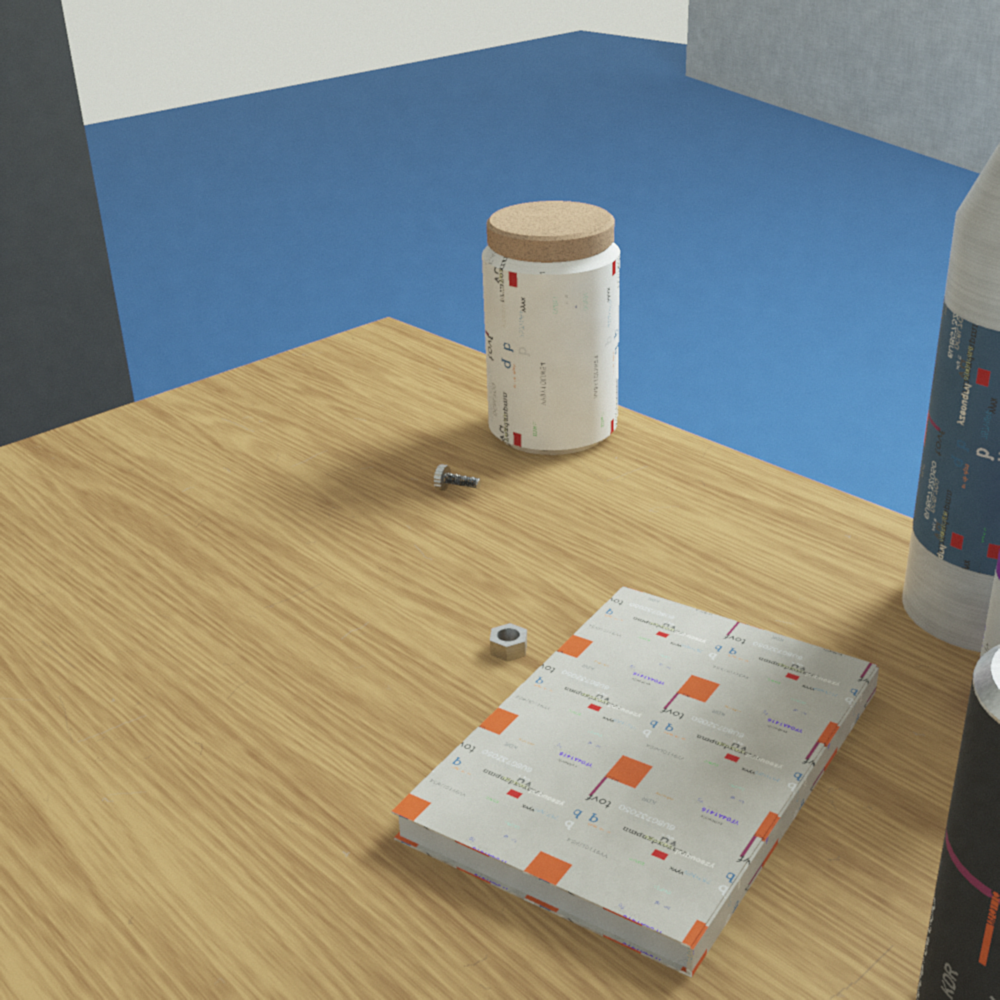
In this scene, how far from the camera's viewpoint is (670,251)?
3331mm

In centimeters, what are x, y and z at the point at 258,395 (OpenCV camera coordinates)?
(-15.9, -6.9, 85.3)

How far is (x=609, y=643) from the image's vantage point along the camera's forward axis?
568mm

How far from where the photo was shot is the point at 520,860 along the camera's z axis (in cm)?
45.5

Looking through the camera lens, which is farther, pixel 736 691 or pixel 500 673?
pixel 500 673

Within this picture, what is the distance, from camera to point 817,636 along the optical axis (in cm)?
59.2

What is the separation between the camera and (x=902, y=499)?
2146 millimetres

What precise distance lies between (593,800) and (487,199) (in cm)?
347.8

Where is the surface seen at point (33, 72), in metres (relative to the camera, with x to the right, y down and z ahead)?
(-0.479, -0.438, 1.327)

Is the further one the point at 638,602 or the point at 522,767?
the point at 638,602

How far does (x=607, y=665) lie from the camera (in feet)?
1.818

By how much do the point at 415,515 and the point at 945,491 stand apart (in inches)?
10.99

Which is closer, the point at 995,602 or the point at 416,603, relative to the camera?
the point at 995,602

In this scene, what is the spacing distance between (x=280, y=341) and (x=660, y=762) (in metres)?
2.468

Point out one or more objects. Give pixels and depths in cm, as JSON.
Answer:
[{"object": "book", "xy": [643, 772], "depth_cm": 49.3}, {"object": "jar", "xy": [551, 326], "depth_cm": 71.8}]

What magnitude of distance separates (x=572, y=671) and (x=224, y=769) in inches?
5.89

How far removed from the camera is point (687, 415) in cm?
245.9

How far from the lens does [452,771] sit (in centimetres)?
49.7
